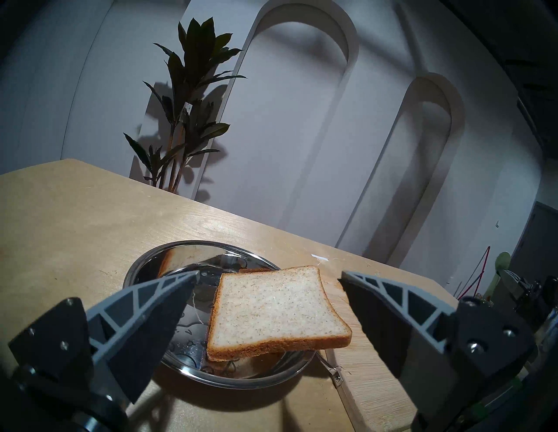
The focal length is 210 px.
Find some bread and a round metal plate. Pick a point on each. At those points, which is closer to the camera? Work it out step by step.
Bread: at (278, 311), depth ≈ 21.4 cm
Round metal plate: at (214, 258), depth ≈ 27.8 cm
Comparison: 21.4 < 27.8
Answer: bread
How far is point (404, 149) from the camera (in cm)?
189.7
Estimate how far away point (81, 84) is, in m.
1.361
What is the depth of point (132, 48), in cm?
135.3
